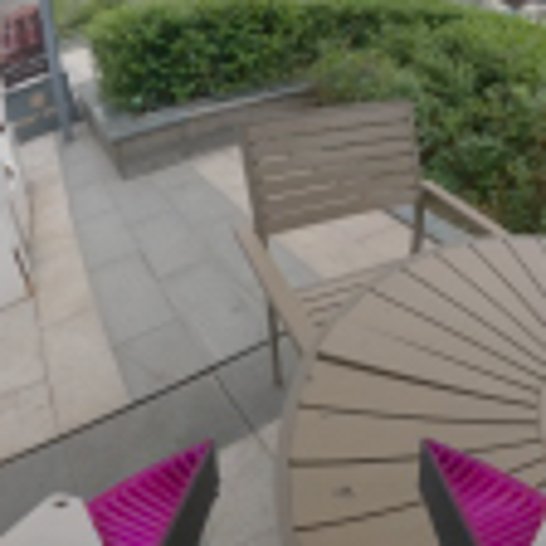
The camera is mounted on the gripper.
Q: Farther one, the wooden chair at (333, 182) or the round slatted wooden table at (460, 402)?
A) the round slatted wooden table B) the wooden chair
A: B)
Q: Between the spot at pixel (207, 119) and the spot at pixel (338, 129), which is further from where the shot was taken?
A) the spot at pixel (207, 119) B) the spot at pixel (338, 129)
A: A)
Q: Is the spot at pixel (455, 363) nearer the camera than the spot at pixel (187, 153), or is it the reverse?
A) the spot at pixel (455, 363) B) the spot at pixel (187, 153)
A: A)
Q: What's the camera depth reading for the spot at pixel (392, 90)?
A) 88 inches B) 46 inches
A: A)
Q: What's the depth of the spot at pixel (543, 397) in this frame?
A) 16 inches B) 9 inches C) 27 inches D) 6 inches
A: A)
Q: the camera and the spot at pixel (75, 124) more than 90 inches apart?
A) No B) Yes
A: B)
